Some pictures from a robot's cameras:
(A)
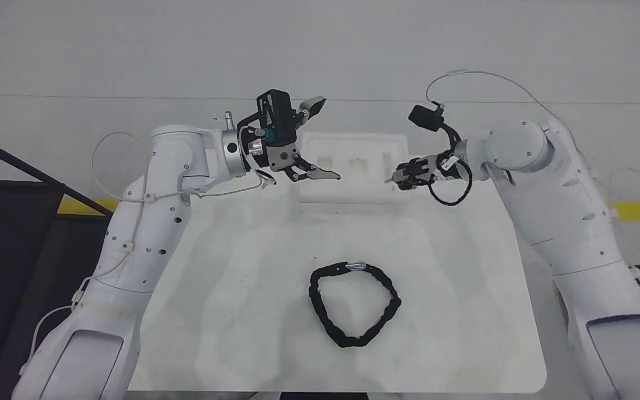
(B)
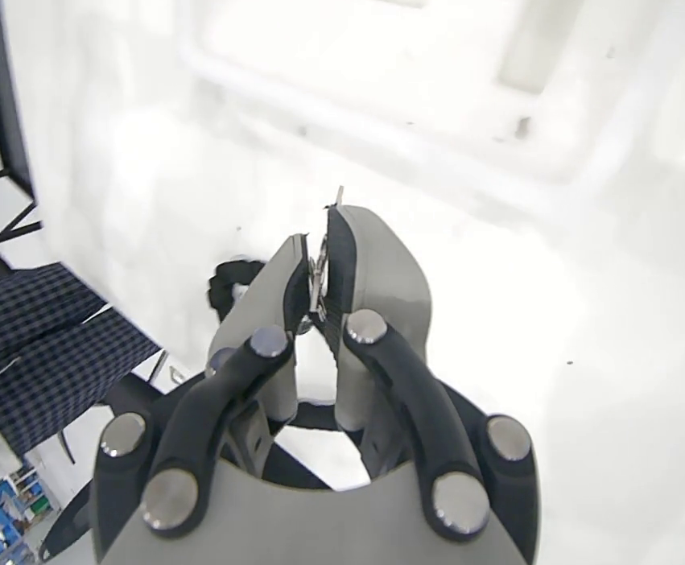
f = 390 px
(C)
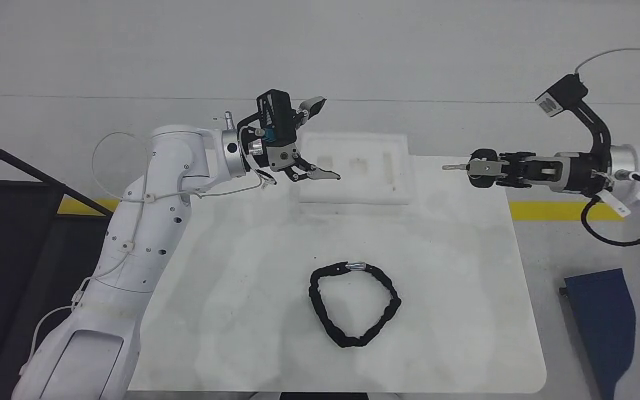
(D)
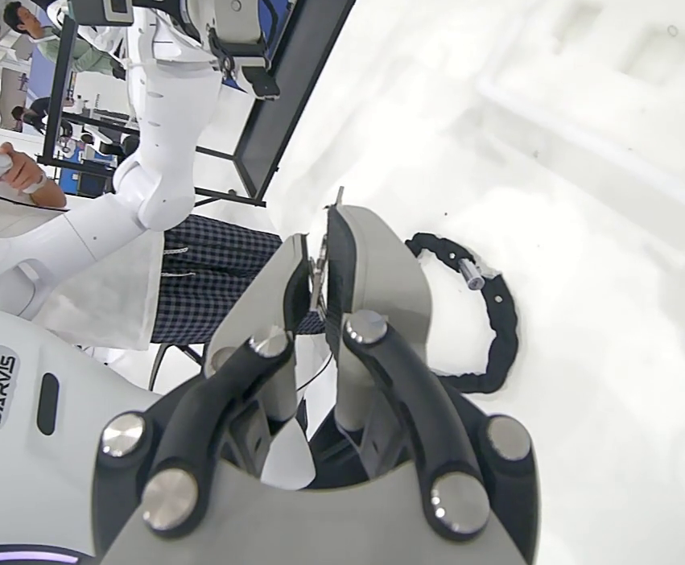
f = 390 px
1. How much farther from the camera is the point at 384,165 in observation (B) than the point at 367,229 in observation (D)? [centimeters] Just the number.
18.4
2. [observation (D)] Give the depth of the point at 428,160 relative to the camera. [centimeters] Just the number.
56.4
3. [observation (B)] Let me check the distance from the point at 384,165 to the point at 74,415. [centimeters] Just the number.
95.0
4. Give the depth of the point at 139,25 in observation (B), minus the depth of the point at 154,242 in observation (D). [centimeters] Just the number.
-60.6
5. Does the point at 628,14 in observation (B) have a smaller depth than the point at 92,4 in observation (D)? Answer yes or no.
yes
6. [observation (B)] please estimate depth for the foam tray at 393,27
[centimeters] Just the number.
20.9
